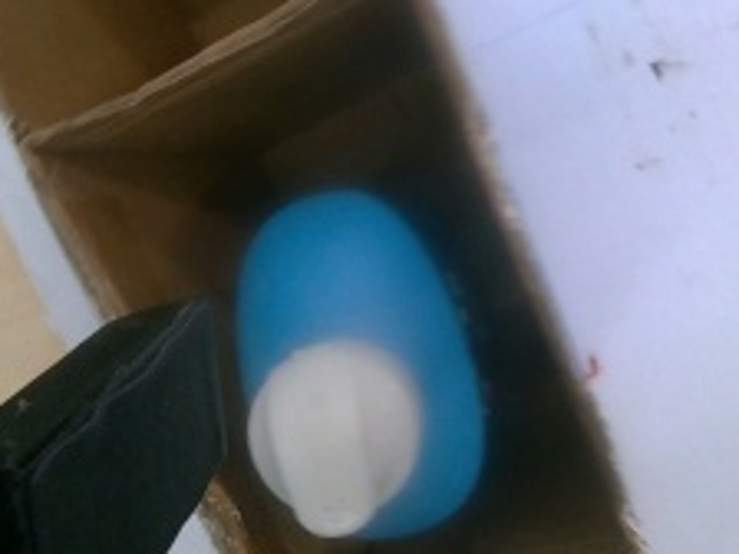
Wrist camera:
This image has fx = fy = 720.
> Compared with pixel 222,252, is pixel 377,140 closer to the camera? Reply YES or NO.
NO
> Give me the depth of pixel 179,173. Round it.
24 centimetres
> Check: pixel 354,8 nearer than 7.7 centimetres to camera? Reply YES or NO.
NO
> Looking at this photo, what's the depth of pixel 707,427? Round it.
31 centimetres
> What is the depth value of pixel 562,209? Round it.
31 centimetres
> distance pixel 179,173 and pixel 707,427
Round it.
25 centimetres
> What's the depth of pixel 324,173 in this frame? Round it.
33 centimetres
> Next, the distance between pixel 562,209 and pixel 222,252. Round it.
15 centimetres
